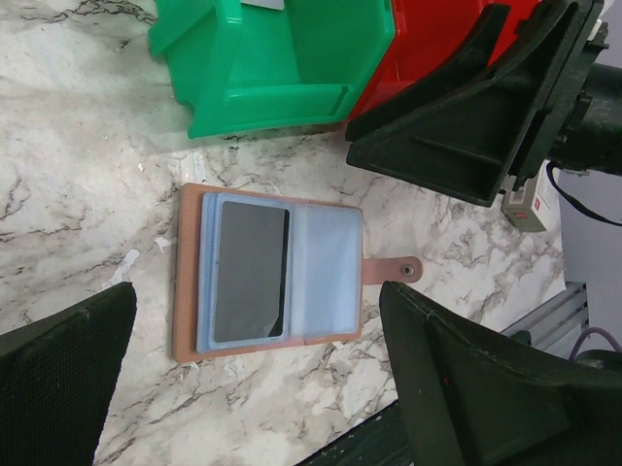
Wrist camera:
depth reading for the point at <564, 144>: 0.24 m
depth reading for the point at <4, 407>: 0.07 m
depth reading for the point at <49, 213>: 0.20 m
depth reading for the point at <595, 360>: 0.42 m
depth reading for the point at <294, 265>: 0.29 m
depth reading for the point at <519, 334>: 0.54 m
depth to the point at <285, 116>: 0.25 m
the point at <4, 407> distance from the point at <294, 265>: 0.22 m
